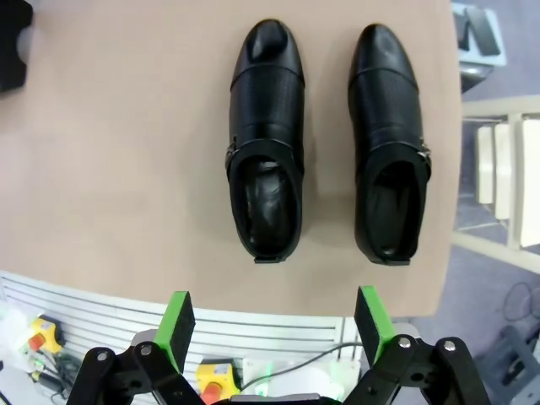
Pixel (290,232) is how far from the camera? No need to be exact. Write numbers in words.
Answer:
thirty centimetres
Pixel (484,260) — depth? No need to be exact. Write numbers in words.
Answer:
one hundred twenty-four centimetres
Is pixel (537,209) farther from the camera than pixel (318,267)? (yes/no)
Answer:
yes
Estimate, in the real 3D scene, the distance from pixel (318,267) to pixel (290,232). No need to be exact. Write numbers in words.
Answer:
eleven centimetres
